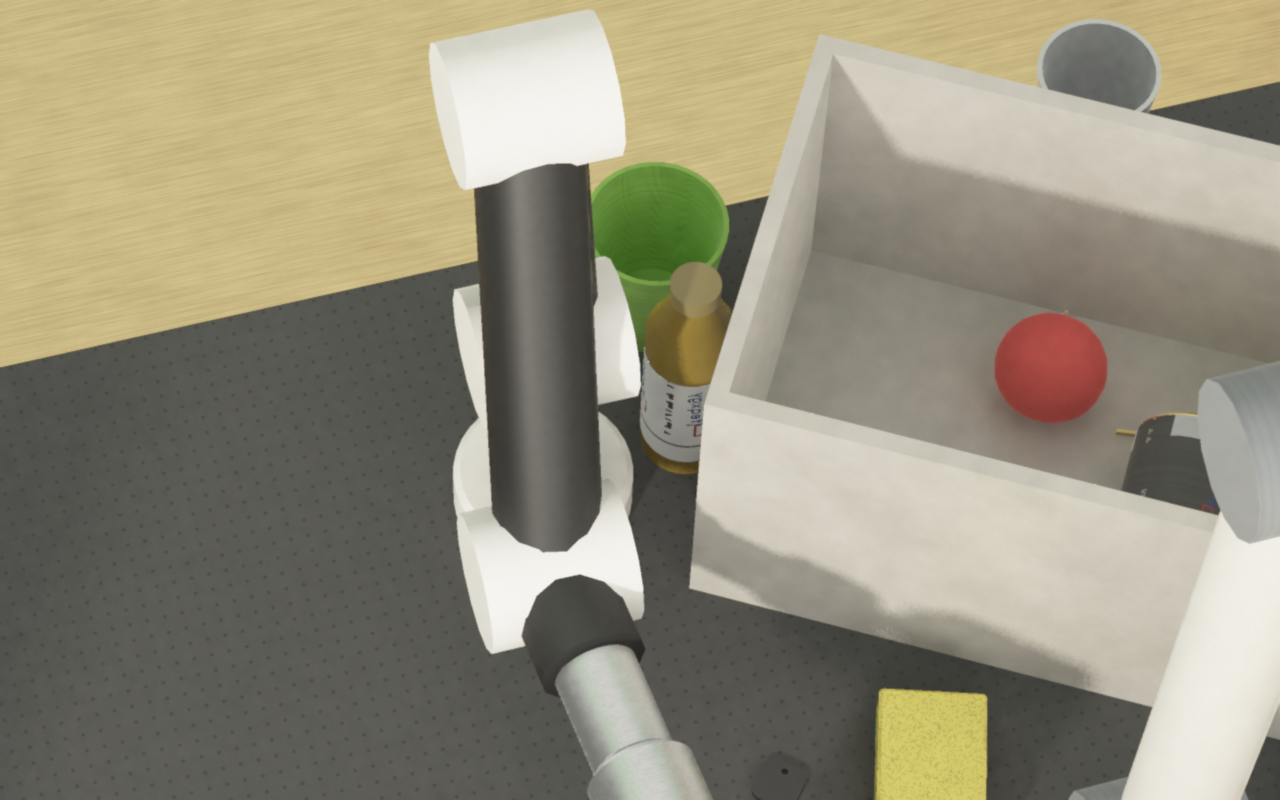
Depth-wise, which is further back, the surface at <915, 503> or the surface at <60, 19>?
surface at <60, 19>
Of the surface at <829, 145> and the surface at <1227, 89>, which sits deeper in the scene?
surface at <1227, 89>
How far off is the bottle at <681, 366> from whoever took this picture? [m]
2.80
